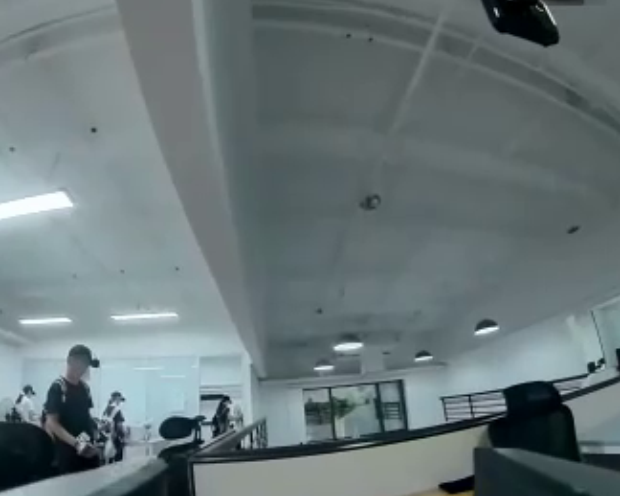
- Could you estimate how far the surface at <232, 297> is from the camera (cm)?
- Its depth is about 249.4 centimetres.
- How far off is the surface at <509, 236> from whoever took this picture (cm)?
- About 432.3 centimetres from the camera.
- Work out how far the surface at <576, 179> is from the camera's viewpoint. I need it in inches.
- About 125.4 inches.
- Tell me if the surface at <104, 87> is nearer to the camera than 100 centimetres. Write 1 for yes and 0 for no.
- 0
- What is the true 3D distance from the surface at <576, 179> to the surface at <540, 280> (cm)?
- It's about 272.1 centimetres.
